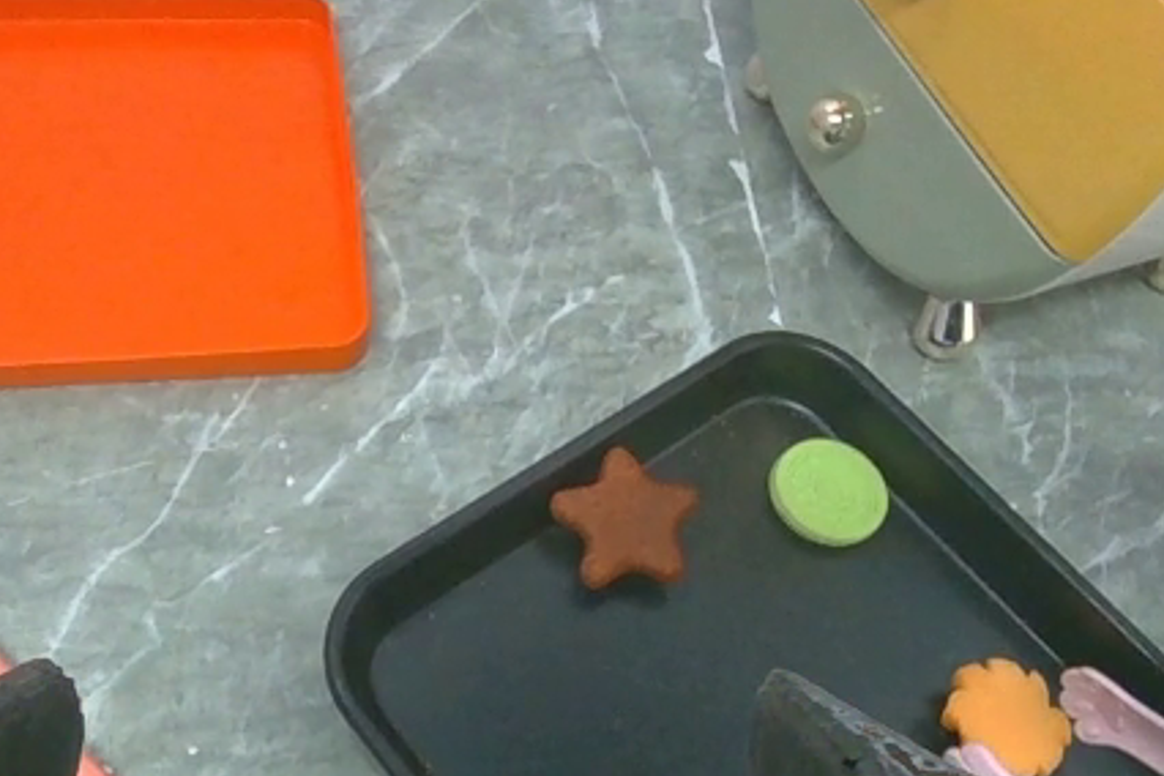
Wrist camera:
Q: Is the round cookie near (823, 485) too wide for a 0.019 m grip?
(a) No (b) Yes
A: (b) Yes
Q: Which horizontal direction does the round cookie take toward the black tray near (542, 700) in this image, right or left?
(a) left (b) right
A: (a) left
Q: If the robot picked up the round cookie, which horizontal direction would it need to carry it to reach the brown star?
(a) right (b) left
A: (b) left
